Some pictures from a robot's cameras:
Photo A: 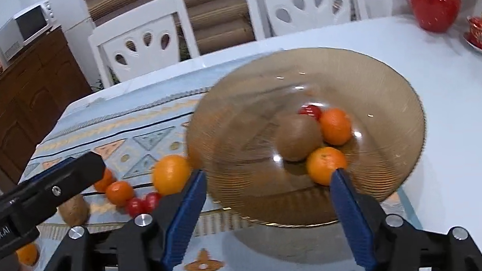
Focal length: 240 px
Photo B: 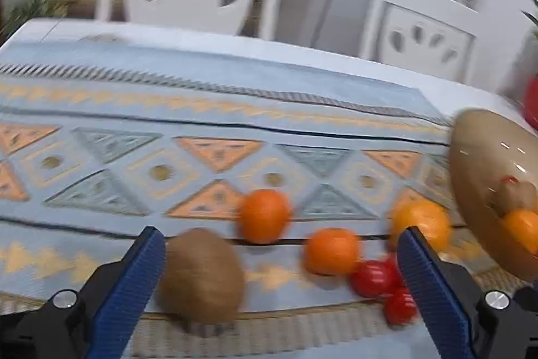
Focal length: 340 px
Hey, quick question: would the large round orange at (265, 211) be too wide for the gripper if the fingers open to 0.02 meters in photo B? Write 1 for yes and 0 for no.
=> 1
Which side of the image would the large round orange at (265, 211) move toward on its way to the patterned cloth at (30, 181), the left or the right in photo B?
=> Left
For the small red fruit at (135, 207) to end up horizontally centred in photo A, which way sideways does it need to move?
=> Right
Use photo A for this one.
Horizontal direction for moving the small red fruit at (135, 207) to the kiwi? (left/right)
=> Right
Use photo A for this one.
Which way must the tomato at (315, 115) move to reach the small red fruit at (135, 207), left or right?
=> Left
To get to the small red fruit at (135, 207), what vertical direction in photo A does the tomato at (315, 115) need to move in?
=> Down
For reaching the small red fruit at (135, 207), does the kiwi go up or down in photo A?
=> Down
